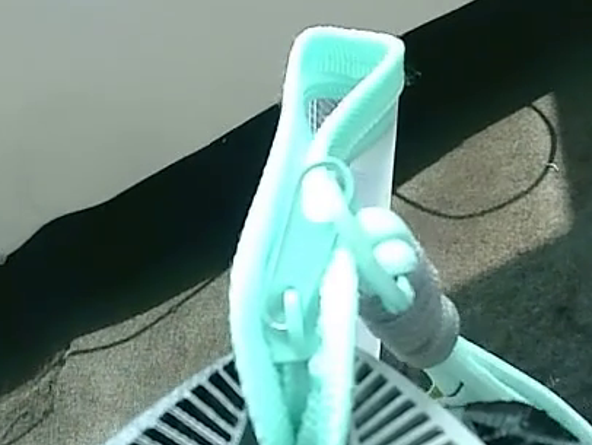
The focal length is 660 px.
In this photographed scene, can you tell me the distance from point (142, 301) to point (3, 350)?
73 mm

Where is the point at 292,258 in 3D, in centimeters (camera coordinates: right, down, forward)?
(-0.1, 0.6, 11.0)

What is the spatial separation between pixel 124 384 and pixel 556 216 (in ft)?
0.679

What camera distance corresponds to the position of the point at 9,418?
1.021 feet

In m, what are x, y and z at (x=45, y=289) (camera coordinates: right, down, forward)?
(-0.126, 0.034, 0.342)

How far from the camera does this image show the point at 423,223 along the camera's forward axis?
29.6cm

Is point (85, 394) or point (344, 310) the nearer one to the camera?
point (344, 310)

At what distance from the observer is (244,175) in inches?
13.41

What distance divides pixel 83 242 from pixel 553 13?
265 mm

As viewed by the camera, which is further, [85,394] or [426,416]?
[85,394]

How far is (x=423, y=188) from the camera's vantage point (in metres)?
0.305

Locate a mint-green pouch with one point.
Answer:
(322, 110)

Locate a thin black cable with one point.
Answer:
(497, 206)

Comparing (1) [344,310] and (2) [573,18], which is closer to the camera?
(1) [344,310]

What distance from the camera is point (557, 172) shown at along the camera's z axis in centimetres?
29.2

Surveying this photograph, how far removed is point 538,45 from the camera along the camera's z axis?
12.83 inches

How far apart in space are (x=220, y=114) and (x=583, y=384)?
0.242m

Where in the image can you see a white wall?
(104,64)

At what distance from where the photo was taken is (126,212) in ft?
1.154

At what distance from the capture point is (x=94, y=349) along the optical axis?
0.317 meters
